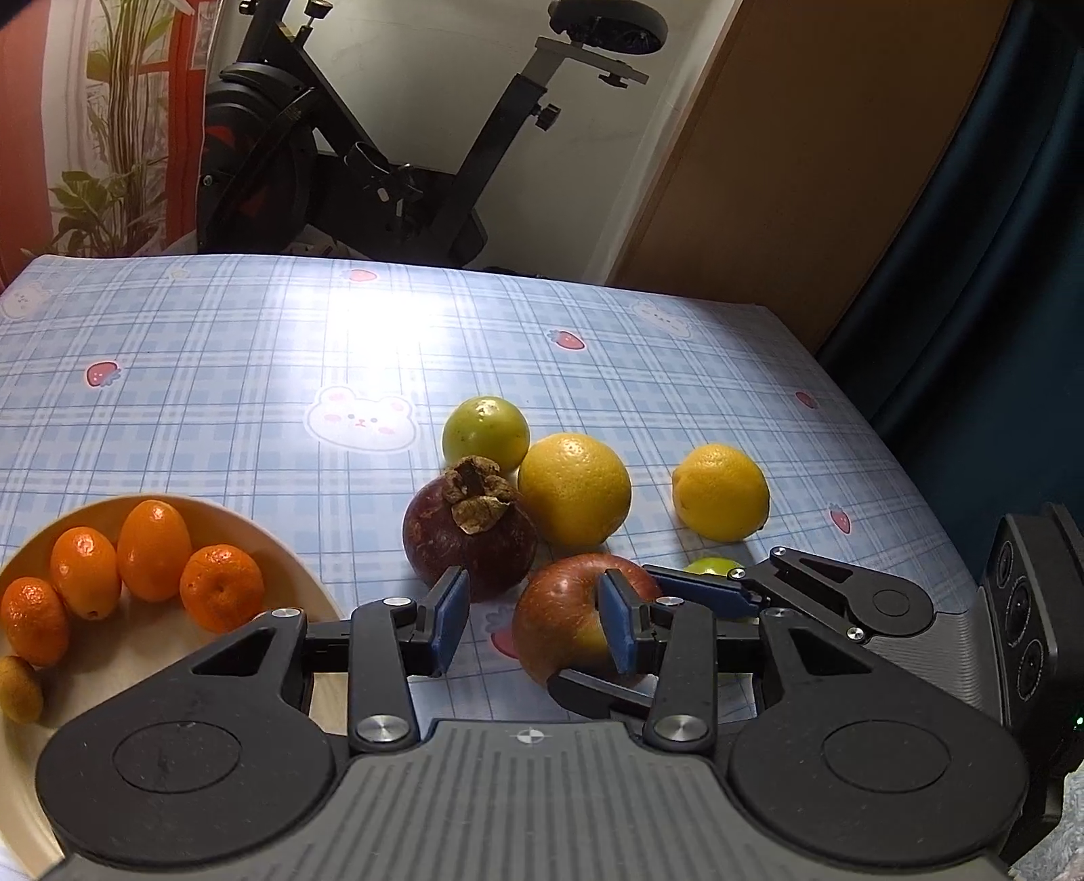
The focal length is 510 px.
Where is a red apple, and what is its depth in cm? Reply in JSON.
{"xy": [555, 622], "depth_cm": 17.9}
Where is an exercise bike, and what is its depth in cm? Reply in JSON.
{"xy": [265, 181], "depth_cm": 86.1}
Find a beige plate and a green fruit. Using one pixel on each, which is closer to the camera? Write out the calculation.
Beige plate: at (141, 640), depth ≈ 15.9 cm
Green fruit: at (483, 426), depth ≈ 25.6 cm
Compare the depths: 15.9 < 25.6
Answer: beige plate
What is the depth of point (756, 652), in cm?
9.0
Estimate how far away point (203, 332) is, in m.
0.29
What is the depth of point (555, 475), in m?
0.24
